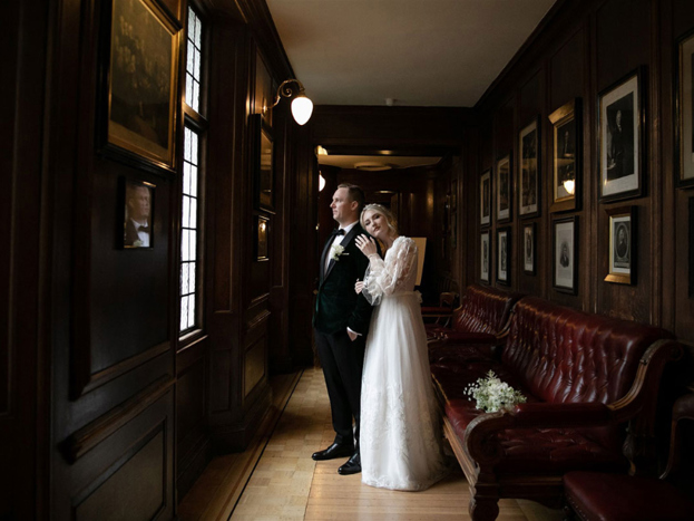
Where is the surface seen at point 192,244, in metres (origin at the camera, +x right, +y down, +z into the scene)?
(-1.06, -0.11, 3.27)

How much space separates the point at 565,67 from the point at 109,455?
4023mm

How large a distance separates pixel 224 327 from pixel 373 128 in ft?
13.1

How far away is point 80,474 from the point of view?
1.51 m

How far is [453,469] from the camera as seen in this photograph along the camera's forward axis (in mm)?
3166

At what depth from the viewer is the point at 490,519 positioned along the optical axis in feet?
7.45

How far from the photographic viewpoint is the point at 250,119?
3.81 m

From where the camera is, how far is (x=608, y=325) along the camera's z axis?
265cm

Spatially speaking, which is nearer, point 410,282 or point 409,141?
point 410,282

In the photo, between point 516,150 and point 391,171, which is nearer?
point 516,150

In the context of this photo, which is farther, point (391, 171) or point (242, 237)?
point (391, 171)

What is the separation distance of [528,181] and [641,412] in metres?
2.72

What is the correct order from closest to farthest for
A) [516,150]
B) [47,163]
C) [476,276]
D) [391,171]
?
[47,163] → [516,150] → [476,276] → [391,171]

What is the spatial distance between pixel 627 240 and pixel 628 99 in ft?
2.76

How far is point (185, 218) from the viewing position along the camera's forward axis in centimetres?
315

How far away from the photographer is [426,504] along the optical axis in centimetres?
272

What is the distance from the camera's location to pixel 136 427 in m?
1.90

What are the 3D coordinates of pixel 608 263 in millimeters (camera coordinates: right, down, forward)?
(1708, 21, 3085)

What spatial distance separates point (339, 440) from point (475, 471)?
1329mm

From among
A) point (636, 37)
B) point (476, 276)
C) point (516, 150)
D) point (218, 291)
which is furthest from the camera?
point (476, 276)

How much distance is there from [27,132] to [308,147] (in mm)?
5397

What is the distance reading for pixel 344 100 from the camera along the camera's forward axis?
623cm

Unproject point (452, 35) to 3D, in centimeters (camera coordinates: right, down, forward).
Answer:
(94, -200, 422)
